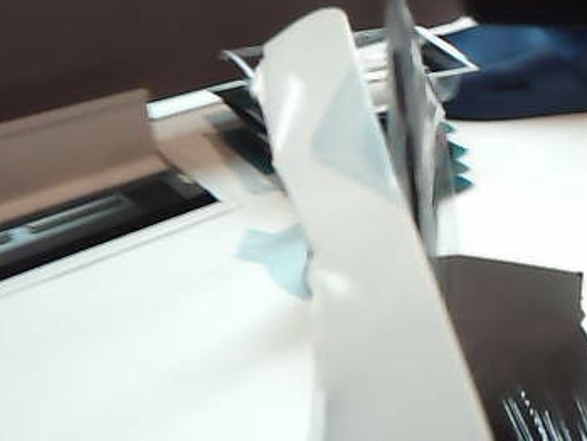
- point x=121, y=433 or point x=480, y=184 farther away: point x=480, y=184
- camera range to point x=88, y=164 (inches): 23.6
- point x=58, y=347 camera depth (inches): 17.9
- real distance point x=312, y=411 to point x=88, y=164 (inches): 11.3
